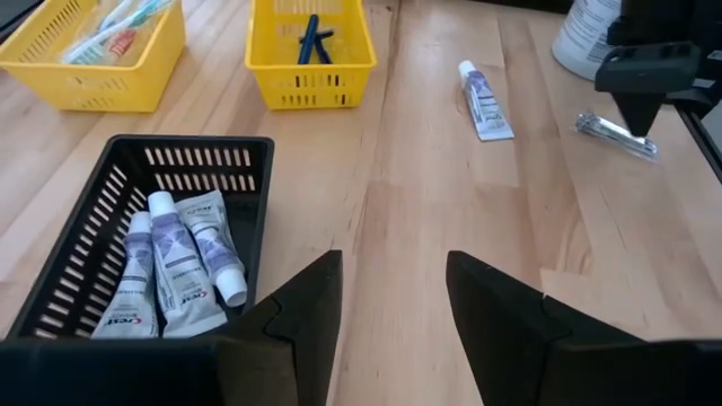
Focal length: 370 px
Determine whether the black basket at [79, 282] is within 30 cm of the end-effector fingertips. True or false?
true
